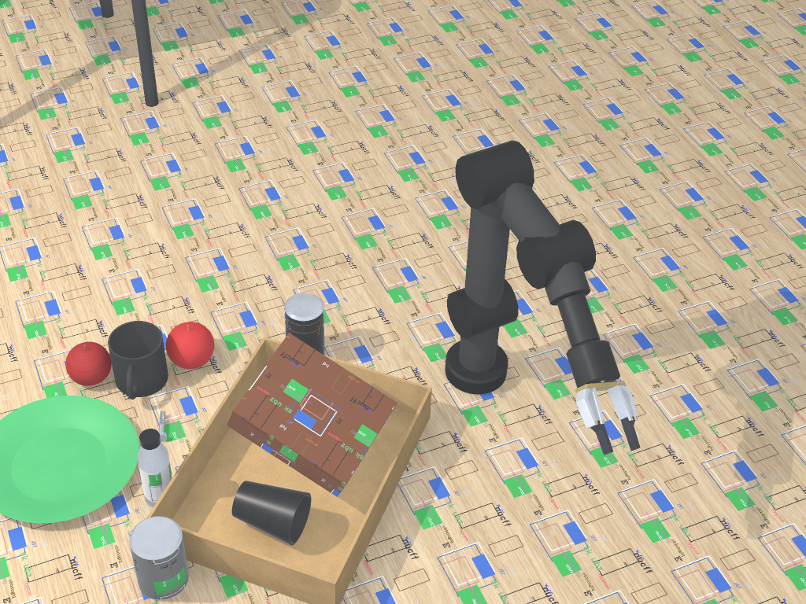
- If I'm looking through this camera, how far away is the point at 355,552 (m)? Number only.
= 1.83
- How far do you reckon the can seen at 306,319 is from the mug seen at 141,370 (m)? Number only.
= 0.28
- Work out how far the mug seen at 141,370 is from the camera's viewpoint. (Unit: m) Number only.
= 2.05
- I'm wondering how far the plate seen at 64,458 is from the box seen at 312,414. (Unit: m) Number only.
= 0.42
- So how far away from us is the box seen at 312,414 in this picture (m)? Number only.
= 1.89
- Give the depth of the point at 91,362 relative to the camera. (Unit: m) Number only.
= 2.07
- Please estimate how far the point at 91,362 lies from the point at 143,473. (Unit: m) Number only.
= 0.27
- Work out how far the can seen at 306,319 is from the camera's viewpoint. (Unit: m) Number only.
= 2.07
